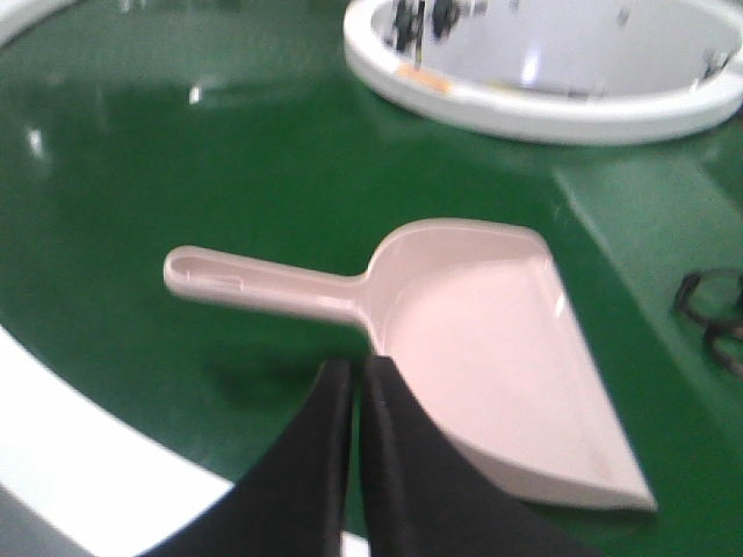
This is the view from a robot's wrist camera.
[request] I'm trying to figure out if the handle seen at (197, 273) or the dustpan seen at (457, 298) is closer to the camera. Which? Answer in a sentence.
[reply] Of the handle seen at (197, 273) and the dustpan seen at (457, 298), the one in front from the camera's view is the handle.
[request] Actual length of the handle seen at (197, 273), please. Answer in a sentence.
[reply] The span of the handle seen at (197, 273) along its longest direction is 115mm.
